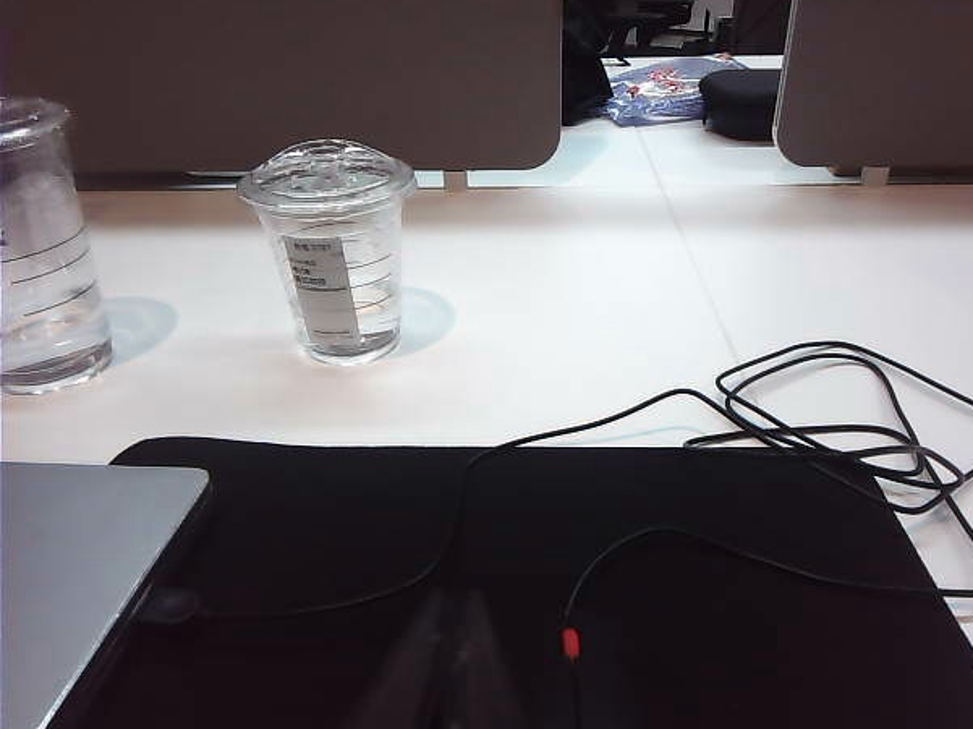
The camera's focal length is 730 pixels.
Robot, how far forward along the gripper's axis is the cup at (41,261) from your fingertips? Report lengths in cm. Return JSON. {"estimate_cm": 28.6}
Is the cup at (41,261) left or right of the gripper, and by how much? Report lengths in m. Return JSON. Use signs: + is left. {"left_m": 0.253}
